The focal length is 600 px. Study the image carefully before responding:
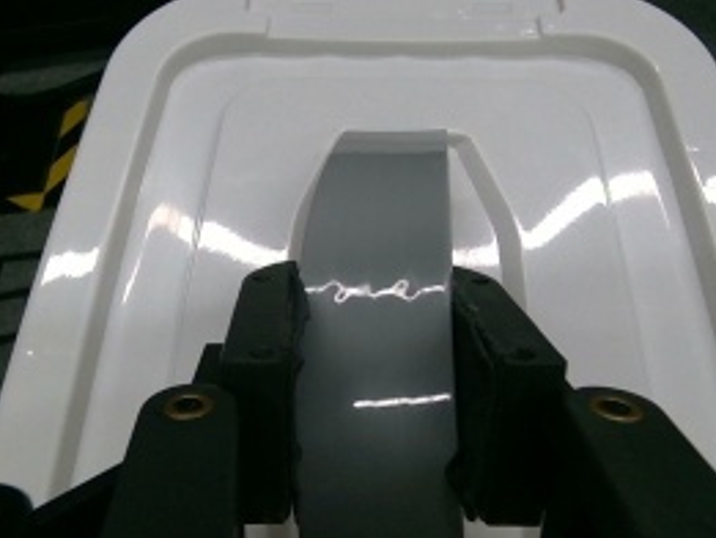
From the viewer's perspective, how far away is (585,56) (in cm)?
19.5

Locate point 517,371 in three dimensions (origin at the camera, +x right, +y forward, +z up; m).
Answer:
(0.020, 0.077, -0.013)

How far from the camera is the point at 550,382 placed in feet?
0.253

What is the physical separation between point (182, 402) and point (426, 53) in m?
0.151

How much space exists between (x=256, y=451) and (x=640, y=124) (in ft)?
0.526

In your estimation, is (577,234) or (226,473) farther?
(577,234)

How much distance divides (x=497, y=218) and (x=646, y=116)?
0.200 ft

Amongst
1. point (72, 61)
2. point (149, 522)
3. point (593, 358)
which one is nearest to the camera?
point (149, 522)

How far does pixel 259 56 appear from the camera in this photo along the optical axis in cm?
18.2

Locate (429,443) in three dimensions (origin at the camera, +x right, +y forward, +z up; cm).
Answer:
(1.0, 8.7, -2.5)

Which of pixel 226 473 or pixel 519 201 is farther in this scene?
pixel 519 201

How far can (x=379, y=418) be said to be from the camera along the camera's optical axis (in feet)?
0.285

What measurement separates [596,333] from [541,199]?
0.142ft

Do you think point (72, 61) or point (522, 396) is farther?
point (72, 61)

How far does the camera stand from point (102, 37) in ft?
4.896

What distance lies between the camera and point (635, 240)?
0.548ft

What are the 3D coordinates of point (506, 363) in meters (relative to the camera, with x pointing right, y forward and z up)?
(0.019, 0.077, -0.012)

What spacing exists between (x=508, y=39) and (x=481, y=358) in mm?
139

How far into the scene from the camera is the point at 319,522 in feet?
0.274

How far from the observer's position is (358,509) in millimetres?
84

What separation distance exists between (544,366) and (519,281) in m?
0.081

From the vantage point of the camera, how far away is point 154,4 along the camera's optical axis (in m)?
1.464

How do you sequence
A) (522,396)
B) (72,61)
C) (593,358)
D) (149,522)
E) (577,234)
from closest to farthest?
(149,522), (522,396), (593,358), (577,234), (72,61)
